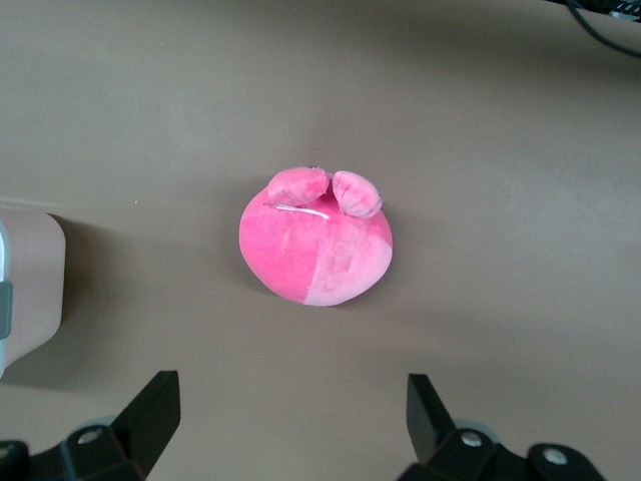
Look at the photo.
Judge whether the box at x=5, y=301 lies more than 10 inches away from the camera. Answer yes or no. Yes
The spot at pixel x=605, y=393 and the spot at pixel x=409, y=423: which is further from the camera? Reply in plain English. The spot at pixel x=605, y=393 sits farther back.
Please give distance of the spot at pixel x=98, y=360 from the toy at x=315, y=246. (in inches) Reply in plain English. Approximately 15.7 inches.
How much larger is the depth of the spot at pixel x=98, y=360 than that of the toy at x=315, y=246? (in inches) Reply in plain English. Something like 6.1 inches.
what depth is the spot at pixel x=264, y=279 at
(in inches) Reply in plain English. Close to 17.9 inches.
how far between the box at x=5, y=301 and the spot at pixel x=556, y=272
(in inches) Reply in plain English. I'd say 26.9 inches.
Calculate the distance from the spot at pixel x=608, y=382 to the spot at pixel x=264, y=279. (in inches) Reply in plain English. It's about 20.5 inches.
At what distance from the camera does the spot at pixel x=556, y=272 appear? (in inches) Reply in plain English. 21.4 inches or so.
